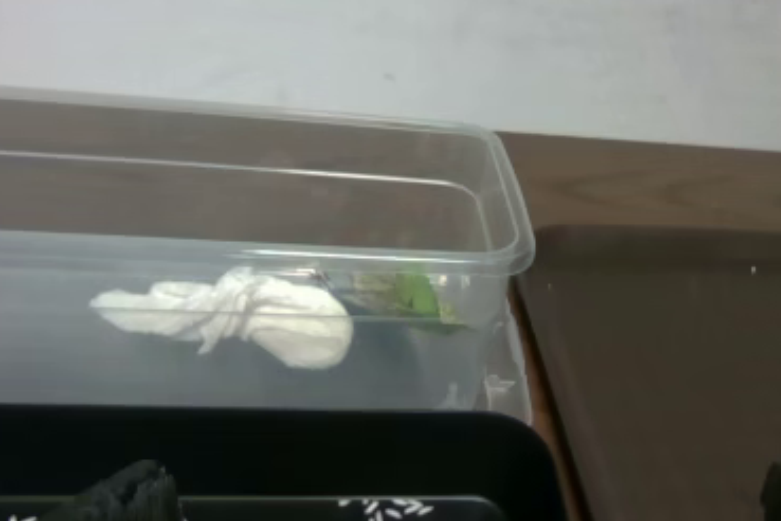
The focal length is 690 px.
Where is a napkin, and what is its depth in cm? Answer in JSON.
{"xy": [242, 316], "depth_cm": 25.9}
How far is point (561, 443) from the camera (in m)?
0.316
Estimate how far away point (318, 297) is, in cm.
25.8
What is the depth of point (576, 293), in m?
0.416
